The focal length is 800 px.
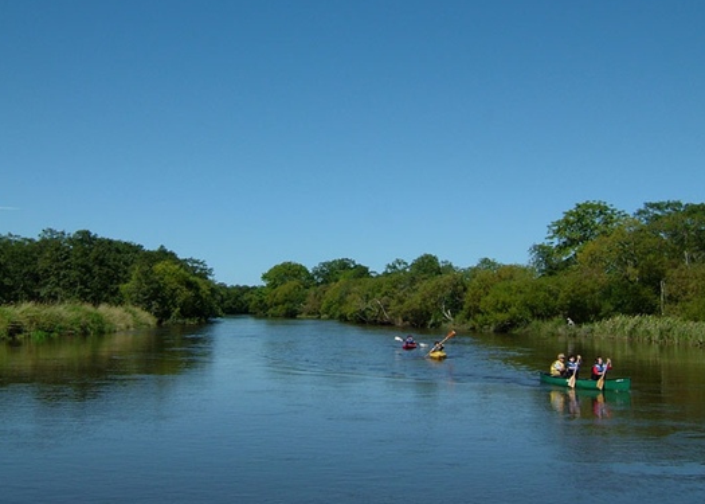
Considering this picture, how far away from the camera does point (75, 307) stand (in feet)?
221

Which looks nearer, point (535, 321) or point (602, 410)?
point (602, 410)

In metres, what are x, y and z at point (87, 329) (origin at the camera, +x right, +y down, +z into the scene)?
(-21.95, 6.48, 66.75)

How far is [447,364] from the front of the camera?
43254mm

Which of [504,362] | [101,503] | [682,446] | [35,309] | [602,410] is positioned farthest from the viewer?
[35,309]

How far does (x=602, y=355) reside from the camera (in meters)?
49.0

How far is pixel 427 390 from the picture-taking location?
31986 millimetres

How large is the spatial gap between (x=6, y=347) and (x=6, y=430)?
94.9 ft

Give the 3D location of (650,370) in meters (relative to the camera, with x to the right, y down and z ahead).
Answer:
(14.86, 5.89, 39.50)

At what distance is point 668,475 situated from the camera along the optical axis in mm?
16949

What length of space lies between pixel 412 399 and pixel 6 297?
52869mm

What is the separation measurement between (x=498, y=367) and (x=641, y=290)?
36.1 meters

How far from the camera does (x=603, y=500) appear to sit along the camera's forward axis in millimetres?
15027

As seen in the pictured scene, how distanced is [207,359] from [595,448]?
30.4 m

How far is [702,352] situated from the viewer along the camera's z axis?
49151mm

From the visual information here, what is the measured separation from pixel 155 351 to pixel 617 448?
36.4 meters

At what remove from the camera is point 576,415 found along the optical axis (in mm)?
25407

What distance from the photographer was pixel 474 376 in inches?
1460

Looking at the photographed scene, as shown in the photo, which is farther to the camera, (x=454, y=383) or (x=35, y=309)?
(x=35, y=309)

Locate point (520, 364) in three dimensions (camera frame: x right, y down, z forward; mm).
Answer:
(9038, 6075, 42804)

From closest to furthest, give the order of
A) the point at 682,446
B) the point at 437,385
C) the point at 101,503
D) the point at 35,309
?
the point at 101,503, the point at 682,446, the point at 437,385, the point at 35,309

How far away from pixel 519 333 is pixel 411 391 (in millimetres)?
48861
